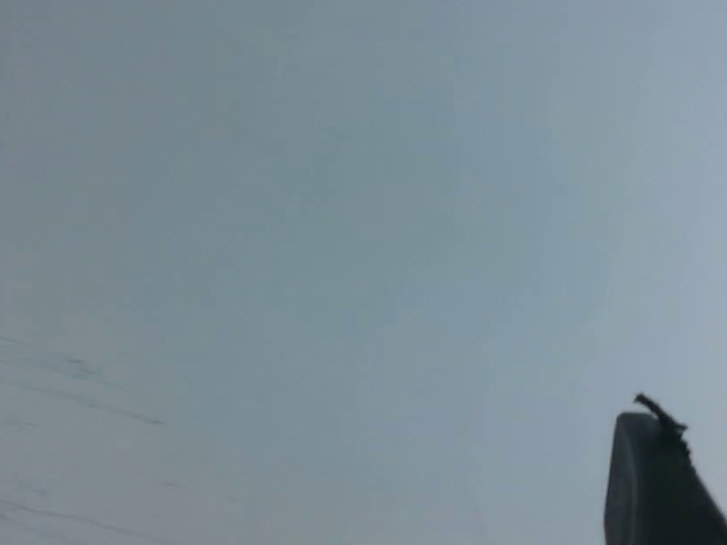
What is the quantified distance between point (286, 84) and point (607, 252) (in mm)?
139

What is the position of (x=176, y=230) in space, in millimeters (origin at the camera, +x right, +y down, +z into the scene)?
(-71, -16, 309)

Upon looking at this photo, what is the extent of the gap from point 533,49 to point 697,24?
0.063m

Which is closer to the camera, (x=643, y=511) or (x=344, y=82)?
(x=643, y=511)

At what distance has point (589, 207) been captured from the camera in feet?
0.990

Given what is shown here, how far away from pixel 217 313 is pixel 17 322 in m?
0.075

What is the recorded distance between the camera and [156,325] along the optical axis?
31.4cm

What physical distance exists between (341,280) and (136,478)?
0.113 metres

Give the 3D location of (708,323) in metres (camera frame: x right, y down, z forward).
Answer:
(0.137, 0.021, 0.306)

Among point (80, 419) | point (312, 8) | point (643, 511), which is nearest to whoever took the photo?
point (643, 511)

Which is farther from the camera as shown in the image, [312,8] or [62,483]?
[62,483]

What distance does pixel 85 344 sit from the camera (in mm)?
316

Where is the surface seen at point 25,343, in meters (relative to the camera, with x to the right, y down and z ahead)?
(-0.128, 0.027, 0.317)

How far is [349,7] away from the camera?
0.294 meters

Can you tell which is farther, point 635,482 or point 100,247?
point 100,247

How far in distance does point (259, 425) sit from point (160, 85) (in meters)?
0.135

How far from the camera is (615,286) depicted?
306 mm

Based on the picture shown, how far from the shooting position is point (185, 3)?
296 millimetres

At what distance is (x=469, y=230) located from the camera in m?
0.305

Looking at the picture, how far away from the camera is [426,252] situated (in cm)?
30.7

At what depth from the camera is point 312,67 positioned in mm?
298

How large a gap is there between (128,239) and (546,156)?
162 mm

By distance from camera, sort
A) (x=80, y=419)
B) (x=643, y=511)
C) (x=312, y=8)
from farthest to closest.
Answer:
1. (x=80, y=419)
2. (x=312, y=8)
3. (x=643, y=511)
